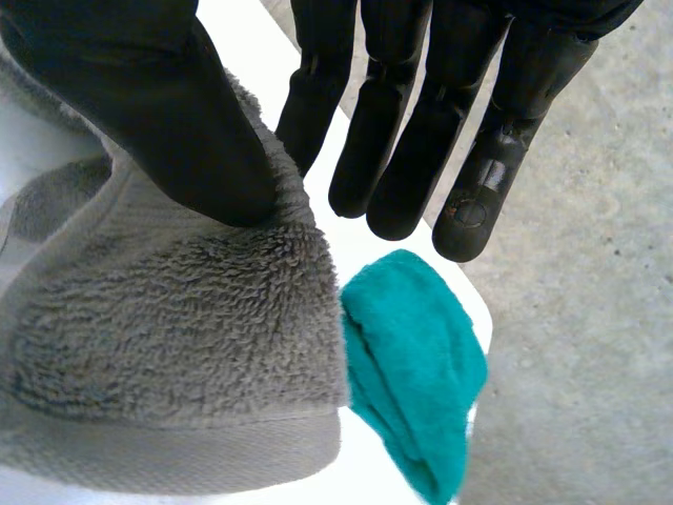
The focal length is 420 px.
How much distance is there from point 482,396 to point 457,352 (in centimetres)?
42.2

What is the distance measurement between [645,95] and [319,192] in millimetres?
437

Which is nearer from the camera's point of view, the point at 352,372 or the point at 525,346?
the point at 352,372

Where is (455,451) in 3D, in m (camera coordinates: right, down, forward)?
(0.101, 0.166, 0.336)

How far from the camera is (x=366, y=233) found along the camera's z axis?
1.754 feet

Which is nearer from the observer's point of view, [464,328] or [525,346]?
[464,328]

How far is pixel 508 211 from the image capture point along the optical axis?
64.8 centimetres

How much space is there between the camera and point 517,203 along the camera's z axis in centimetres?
63.8

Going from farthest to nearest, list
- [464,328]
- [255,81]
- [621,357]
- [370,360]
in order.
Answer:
[621,357], [255,81], [464,328], [370,360]

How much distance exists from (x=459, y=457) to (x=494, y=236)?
1.365 feet

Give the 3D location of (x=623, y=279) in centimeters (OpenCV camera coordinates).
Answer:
(43.1, 4.5, 61.0)

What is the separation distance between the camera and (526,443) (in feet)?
2.558

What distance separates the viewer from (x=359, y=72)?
671 millimetres

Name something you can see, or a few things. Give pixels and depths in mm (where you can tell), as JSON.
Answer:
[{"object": "towel", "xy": [168, 347]}, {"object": "teal cloth", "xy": [415, 379], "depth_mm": 332}]

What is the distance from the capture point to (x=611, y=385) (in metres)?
0.673

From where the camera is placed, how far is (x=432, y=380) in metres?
0.344

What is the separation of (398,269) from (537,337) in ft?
1.326

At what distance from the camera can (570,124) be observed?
57.2cm
